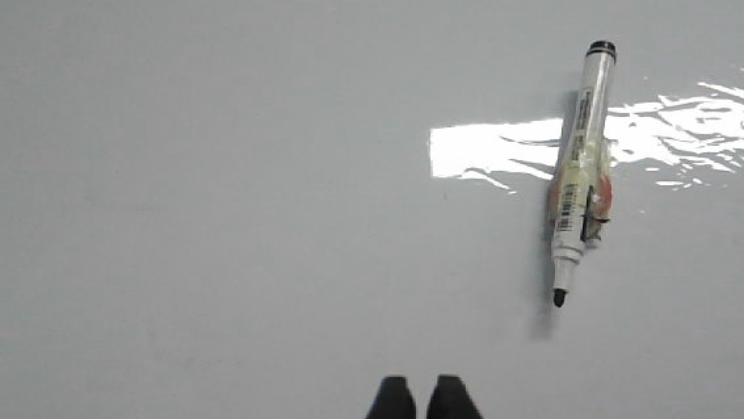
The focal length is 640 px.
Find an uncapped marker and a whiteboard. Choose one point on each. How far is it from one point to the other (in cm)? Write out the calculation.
Uncapped marker: pixel (579, 174), depth ≈ 29.9 cm
Whiteboard: pixel (197, 212), depth ≈ 31.5 cm
Gap across the image ≈ 18.2 cm
Depth gap = 31.5 - 29.9 = 1.6 cm
Straight-line distance = sqrt(gap across the image^2 + depth gap^2) = sqrt(18.2^2 + 1.6^2) = 18.3 cm
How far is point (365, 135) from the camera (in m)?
0.33
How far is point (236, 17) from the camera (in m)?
0.35
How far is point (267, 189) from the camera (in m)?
0.32
